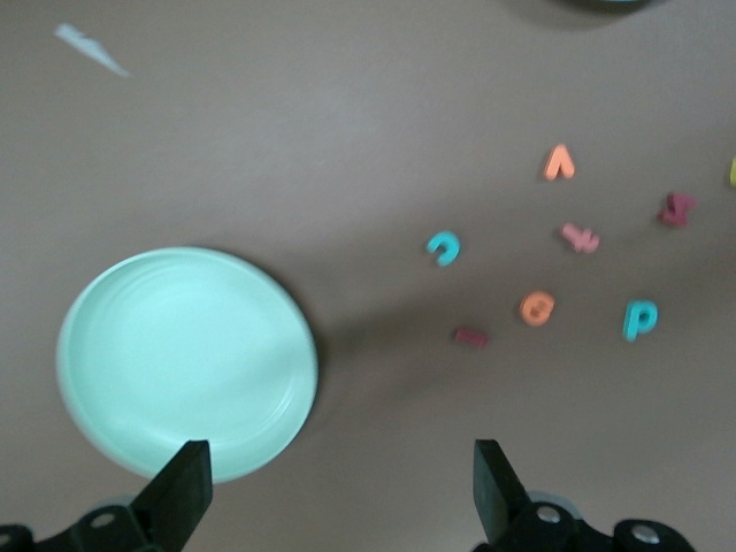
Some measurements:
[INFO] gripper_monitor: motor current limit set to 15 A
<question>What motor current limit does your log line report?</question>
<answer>The log line reports a motor current limit of 15 A.</answer>
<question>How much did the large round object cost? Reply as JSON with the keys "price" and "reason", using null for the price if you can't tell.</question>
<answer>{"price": null, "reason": "The photo does not show what it cost."}</answer>
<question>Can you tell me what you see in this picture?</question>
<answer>I see a mint-green plate on a plain greyish surface, with several small colourful letter-like pieces scattered to its right and two dark gripper fingers at the bottom edge.</answer>
<question>the depth at the green plate near x=184, y=362 in m? Roughly is fine. Tell me briefly.</question>
<answer>Looks like 0.37 m.</answer>
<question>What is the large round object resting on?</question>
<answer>It is resting on a plain greyish surface.</answer>
